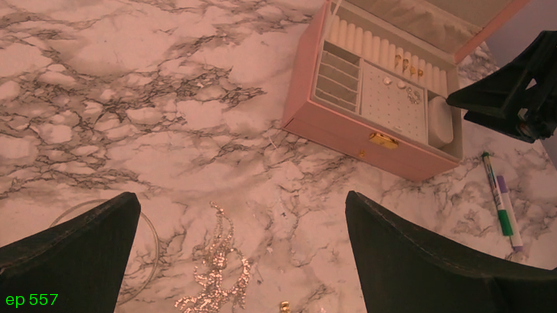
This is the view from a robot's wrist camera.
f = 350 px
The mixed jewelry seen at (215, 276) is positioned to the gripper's left.
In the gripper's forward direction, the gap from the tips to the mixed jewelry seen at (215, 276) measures 2.3in.
